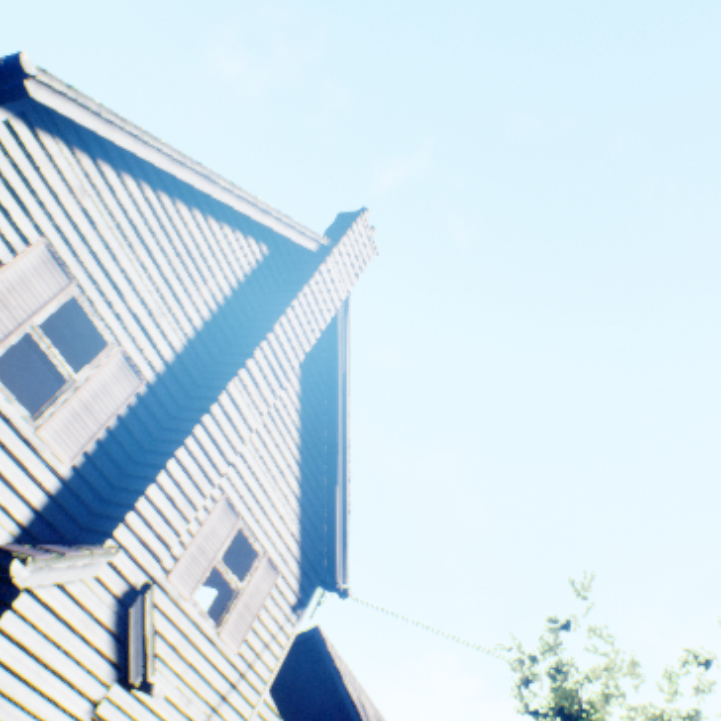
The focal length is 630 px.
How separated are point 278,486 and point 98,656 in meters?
4.56

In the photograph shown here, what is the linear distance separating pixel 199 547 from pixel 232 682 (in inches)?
108

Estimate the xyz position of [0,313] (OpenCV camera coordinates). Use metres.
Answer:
(-4.16, -0.54, 7.42)

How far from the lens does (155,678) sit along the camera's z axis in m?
9.65

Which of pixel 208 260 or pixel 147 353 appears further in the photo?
pixel 208 260

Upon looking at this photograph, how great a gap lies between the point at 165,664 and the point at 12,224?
6721 millimetres

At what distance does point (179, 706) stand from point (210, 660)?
803 millimetres

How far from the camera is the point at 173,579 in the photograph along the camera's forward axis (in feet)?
32.3

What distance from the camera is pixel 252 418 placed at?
1044 cm

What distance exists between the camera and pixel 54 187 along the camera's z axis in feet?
26.1

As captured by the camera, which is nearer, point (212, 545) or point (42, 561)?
point (42, 561)

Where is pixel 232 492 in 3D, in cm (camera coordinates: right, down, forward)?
(-221, 226, 1098)

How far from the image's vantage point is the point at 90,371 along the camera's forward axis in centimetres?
848

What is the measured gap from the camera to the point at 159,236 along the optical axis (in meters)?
9.41

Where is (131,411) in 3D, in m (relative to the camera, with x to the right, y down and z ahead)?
(-3.26, 0.71, 9.09)

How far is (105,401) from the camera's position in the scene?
8.68 m

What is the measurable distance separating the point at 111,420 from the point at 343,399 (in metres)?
5.37

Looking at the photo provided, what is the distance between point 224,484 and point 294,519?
7.39 feet

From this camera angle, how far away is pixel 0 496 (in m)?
7.54

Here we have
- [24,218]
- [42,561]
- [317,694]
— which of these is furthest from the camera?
[317,694]

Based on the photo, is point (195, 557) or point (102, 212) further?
point (195, 557)

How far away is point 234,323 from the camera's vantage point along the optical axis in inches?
428

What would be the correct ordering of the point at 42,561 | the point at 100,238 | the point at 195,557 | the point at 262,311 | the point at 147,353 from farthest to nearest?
the point at 262,311 → the point at 195,557 → the point at 147,353 → the point at 100,238 → the point at 42,561
